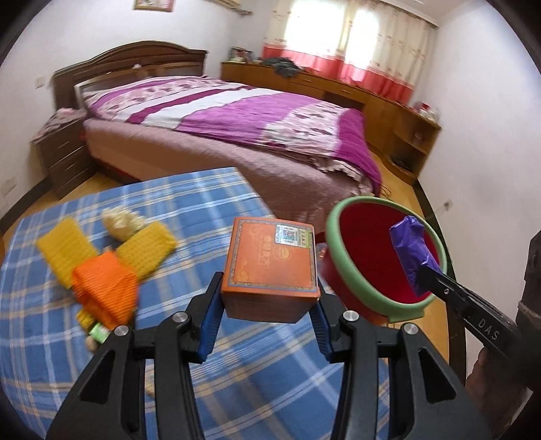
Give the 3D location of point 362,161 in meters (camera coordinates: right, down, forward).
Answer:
(0.338, -0.224, 0.666)

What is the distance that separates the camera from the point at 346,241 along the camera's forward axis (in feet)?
1.420

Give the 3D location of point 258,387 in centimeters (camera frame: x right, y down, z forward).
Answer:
(-1.0, 16.2, 16.0)

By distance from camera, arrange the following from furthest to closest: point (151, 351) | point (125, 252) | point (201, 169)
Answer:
point (201, 169) → point (125, 252) → point (151, 351)

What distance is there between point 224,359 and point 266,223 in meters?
0.160

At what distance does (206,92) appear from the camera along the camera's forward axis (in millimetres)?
1464

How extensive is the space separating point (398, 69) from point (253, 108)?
2664 mm

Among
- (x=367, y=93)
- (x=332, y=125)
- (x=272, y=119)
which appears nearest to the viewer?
(x=272, y=119)

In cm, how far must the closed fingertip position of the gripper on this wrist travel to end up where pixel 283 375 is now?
12.9

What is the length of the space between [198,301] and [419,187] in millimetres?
2449

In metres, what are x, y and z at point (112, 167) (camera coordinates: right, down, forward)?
(-1.091, -0.395, 1.122)

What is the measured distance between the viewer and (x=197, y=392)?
0.144 meters

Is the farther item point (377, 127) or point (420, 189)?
point (377, 127)

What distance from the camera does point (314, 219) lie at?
75.3 centimetres

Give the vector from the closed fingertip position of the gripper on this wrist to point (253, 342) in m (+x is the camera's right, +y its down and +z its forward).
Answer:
(-0.015, 0.091, 0.065)

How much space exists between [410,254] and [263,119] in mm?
925

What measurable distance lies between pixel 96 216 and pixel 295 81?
306.9 centimetres

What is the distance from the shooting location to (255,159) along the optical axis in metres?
0.738

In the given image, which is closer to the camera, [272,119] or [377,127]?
[272,119]

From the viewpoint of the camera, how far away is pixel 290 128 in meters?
0.778

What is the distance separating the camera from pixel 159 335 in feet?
0.202

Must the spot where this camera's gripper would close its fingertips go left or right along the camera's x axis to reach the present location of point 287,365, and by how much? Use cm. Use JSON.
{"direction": "right", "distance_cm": 2.1}

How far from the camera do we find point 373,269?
1.556 feet

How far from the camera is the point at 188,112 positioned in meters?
0.935

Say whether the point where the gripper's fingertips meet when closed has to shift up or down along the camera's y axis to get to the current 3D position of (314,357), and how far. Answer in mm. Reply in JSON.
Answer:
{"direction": "down", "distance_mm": 112}

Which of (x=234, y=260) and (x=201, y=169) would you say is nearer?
(x=234, y=260)

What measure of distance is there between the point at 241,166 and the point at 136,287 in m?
0.623
